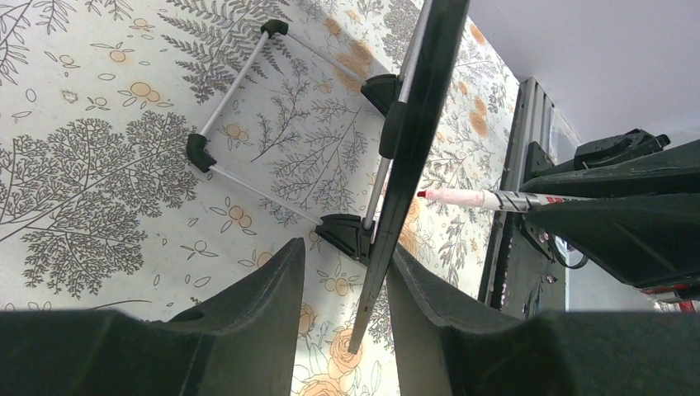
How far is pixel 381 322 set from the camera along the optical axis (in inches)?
10.53

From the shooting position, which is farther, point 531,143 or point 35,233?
point 531,143

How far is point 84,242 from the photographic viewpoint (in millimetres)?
173

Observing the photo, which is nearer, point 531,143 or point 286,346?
point 286,346

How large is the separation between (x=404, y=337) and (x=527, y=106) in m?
0.633

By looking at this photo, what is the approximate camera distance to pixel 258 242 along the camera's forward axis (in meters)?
0.229

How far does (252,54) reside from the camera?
0.896 feet

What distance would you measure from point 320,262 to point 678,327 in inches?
8.97

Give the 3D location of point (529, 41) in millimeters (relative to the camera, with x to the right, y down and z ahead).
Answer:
(329, -297, 651)

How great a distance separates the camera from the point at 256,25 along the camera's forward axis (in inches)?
11.65

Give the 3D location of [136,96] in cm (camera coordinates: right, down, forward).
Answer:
(-13.1, -6.4, 21.4)

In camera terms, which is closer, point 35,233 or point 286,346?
point 286,346

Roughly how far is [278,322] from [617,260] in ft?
0.600

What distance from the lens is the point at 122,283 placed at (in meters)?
0.177

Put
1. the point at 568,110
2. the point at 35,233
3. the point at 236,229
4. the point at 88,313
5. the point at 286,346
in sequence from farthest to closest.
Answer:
1. the point at 568,110
2. the point at 236,229
3. the point at 35,233
4. the point at 286,346
5. the point at 88,313

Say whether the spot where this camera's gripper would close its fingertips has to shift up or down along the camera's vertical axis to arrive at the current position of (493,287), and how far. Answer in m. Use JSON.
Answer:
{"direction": "down", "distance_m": 0.072}

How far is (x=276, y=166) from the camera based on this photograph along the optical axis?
259 mm

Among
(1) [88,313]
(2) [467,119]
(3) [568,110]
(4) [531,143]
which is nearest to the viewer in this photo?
(1) [88,313]

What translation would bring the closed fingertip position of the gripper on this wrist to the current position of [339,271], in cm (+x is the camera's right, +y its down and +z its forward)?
(-0.7, 3.2, 11.0)

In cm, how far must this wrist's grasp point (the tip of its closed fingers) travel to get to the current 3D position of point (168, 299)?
10.7

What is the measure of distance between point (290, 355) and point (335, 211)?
171mm

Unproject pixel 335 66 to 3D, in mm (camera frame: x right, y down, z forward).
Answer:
(-16, -129, 338)

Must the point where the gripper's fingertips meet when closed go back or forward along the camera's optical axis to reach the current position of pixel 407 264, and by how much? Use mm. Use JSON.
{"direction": "back", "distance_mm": 38}

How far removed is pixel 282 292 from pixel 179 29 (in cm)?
23.6

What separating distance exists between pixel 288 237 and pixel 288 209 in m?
0.019

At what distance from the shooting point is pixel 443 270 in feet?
1.089

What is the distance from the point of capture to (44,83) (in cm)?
18.7
